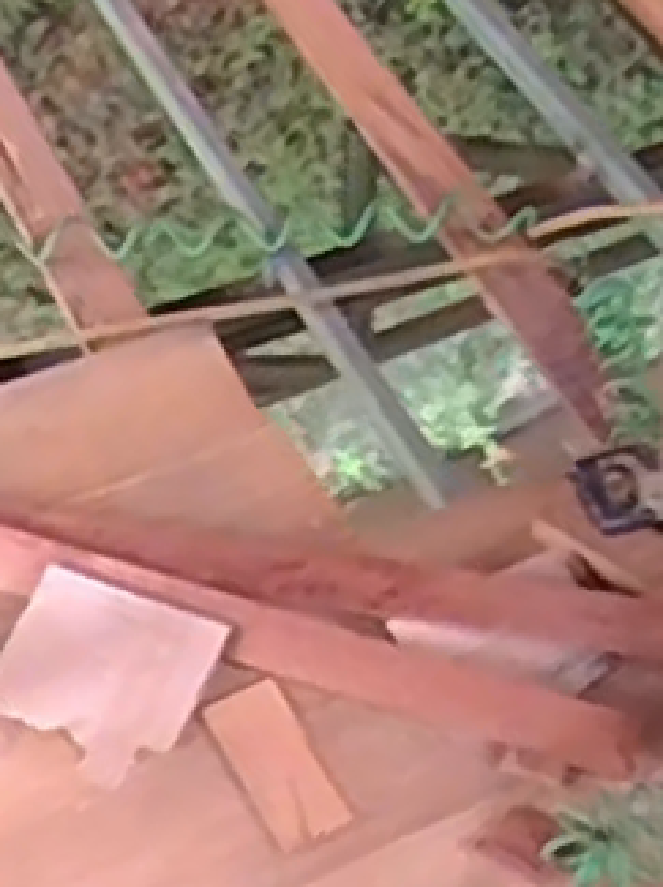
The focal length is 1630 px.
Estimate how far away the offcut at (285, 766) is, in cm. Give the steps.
Opposite edges: (233, 691), (318, 843)
Actual size ≈ 17.9 cm
Size in pixels = sqrt((318 - 233)^2 + (843 - 691)^2) = 174 px
Depth = focal length * actual size / size in pixels = 1630 * 17.9 / 174 = 167.7 cm
